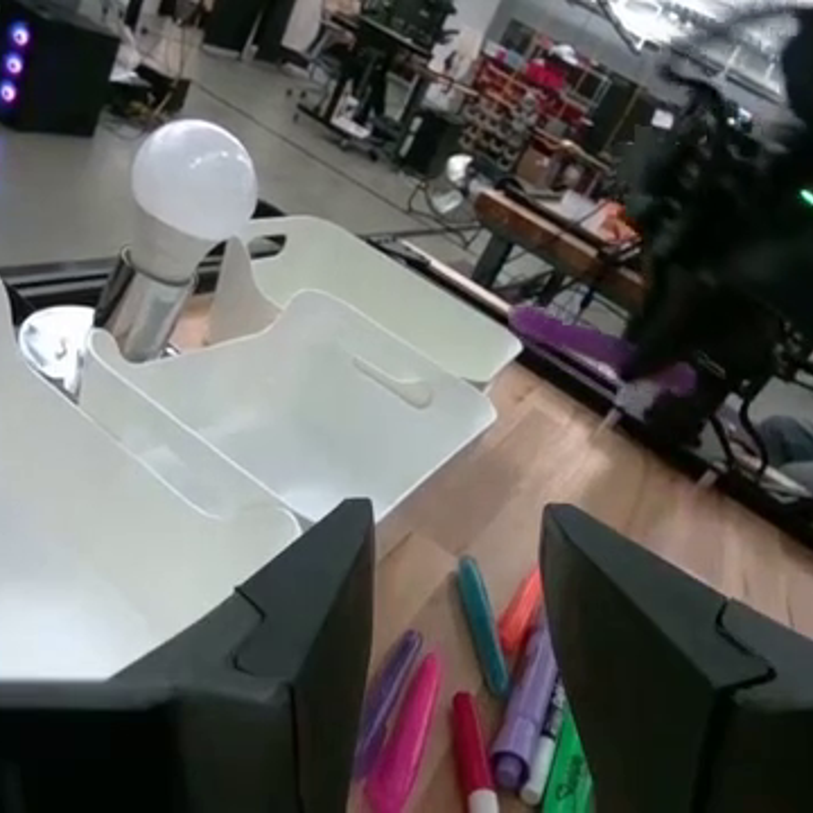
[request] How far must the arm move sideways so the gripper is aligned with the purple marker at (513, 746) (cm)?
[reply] I'd say 3 cm right.
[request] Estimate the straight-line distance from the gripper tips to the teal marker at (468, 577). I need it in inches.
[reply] It measures 12 in.
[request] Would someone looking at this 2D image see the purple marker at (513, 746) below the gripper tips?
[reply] Yes.
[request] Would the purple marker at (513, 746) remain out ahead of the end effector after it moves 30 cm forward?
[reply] no
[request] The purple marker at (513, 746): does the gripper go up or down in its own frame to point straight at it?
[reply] It's down.
